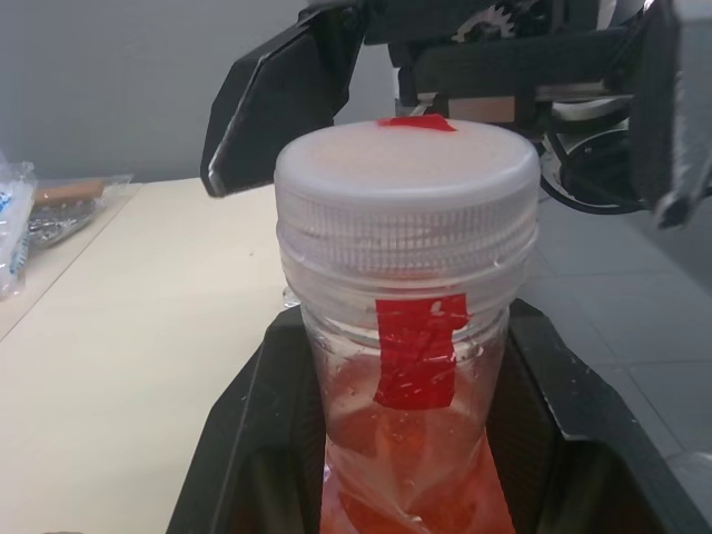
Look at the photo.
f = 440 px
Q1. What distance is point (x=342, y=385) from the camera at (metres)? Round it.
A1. Roughly 0.07 m.

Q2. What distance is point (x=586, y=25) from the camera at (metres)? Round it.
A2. Roughly 0.10 m.

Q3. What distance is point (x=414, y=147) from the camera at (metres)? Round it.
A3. Roughly 0.06 m.

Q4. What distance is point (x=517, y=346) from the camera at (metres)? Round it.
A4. Roughly 0.07 m.

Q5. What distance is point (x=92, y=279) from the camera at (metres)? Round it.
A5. Roughly 0.42 m.

